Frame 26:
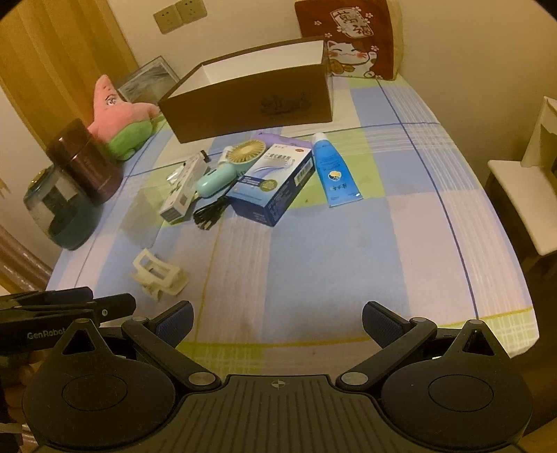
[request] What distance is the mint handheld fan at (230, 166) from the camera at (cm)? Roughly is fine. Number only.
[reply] 39
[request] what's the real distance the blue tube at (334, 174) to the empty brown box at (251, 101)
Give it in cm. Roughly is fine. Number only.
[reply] 22
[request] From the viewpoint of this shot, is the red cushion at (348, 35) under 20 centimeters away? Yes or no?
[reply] no
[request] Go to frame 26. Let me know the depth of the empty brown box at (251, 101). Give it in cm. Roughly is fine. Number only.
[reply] 43
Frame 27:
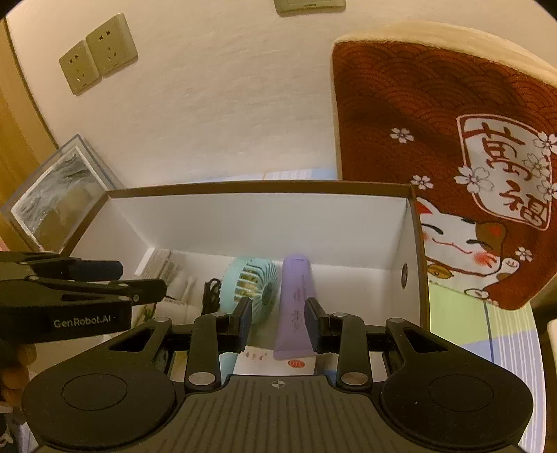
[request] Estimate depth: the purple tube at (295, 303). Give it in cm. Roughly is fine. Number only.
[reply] 22
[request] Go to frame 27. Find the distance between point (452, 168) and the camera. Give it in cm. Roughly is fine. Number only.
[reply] 15
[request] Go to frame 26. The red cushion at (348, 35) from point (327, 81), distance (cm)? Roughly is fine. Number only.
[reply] 22
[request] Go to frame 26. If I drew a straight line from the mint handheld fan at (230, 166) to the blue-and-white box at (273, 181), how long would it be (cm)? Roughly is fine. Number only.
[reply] 11
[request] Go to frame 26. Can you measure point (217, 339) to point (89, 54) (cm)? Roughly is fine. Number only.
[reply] 82
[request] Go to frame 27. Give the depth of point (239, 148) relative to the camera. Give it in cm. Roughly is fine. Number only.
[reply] 39
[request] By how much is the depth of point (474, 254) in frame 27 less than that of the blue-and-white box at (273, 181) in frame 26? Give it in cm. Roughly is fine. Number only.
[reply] 14
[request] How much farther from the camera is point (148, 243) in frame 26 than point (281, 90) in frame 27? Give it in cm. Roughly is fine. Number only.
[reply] 6
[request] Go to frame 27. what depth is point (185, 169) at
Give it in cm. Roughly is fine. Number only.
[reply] 44
